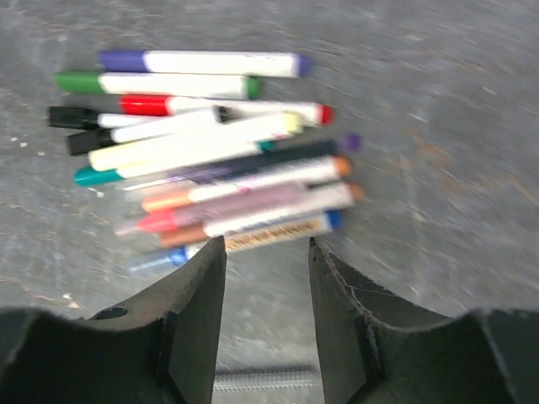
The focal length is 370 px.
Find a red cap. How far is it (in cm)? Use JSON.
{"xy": [137, 104], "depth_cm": 21.2}
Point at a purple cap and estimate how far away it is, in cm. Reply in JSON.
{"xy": [120, 61], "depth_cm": 21.1}
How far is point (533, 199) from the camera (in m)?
0.20
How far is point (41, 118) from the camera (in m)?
0.23
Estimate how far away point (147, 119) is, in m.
0.21
